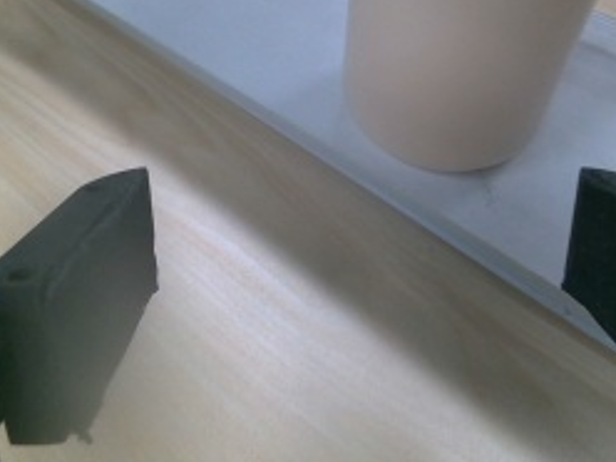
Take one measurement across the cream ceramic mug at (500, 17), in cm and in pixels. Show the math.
Actual span ≈ 7.3 cm
Opposite edges: (351, 7), (584, 23)
Apparent span = √((584 − 351)² + (23 − 7)²) = 234 px
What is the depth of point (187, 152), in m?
0.24
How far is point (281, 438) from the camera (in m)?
0.17
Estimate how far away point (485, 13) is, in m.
0.15
